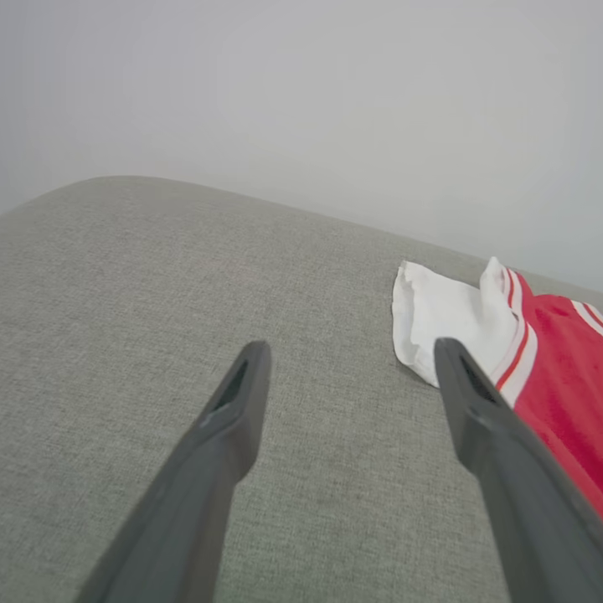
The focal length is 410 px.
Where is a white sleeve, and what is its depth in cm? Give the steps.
Pixel: (443, 308)
Opposite edges: (393, 325), (518, 320)
Apparent span = sqrt((518 - 393)^2 + (325 - 320)^2) = 125 px
Physical span ≈ 9.0 cm
Depth = focal length * physical span / apparent span = 410 * 9.0 / 125 = 29.5 cm
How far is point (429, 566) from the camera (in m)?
0.168
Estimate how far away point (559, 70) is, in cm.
45.4
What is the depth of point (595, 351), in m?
0.291
